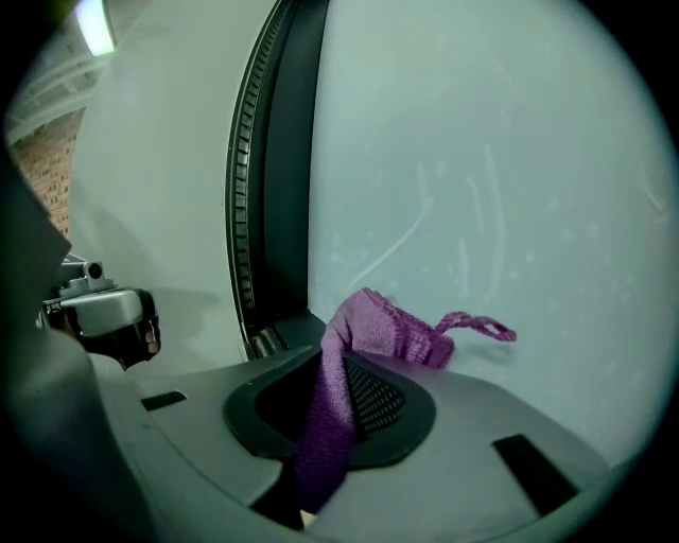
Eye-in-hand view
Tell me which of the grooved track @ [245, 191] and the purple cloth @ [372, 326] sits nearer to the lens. The purple cloth.
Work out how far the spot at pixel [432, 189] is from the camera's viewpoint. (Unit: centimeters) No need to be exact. 8 cm.
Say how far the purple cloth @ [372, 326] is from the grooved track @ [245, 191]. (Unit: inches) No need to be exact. 7 in.
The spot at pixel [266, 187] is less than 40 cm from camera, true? Yes.
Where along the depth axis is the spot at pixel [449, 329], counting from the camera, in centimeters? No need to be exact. 9 cm.
